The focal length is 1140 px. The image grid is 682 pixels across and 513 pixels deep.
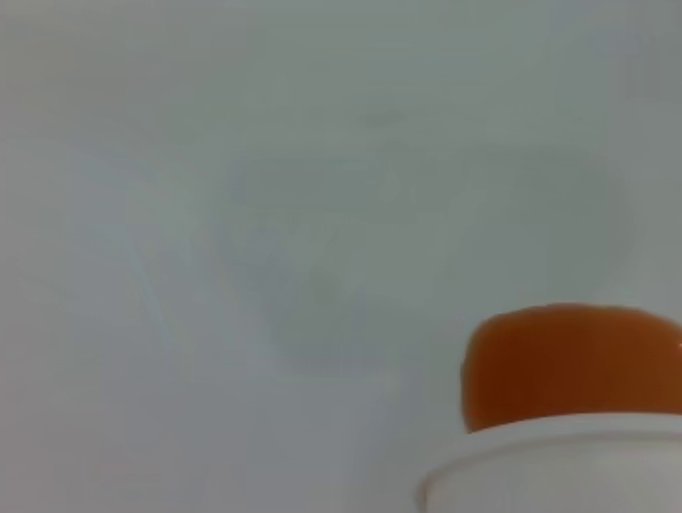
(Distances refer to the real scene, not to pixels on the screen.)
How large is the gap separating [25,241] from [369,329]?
0.09 metres

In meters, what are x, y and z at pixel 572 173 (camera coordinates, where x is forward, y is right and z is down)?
(0.301, 0.061, -0.022)

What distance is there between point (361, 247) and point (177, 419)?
0.06 meters

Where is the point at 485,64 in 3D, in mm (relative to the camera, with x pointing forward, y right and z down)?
(325, 41, -55)

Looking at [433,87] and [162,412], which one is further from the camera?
[433,87]

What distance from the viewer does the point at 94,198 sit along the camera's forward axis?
0.956 ft

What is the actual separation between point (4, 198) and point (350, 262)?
0.09 metres

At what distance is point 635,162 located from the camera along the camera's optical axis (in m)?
0.30

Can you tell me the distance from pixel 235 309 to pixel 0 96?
0.10 meters

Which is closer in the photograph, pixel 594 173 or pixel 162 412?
pixel 162 412

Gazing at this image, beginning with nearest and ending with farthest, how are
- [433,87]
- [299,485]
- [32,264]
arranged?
1. [299,485]
2. [32,264]
3. [433,87]

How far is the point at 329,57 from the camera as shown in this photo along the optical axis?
324 mm

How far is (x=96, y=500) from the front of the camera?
0.24 metres

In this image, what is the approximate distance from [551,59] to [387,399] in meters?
0.12

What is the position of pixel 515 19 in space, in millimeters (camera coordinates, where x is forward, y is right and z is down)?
(336, 52, -70)

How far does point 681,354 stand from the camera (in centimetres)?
26.3

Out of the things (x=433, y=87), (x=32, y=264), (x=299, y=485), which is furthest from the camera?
(x=433, y=87)

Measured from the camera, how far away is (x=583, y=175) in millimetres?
300

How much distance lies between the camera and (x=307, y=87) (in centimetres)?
31.7

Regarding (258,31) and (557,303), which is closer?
(557,303)

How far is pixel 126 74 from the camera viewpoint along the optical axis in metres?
0.32

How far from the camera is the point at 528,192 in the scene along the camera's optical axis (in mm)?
296

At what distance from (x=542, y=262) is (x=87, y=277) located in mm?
111
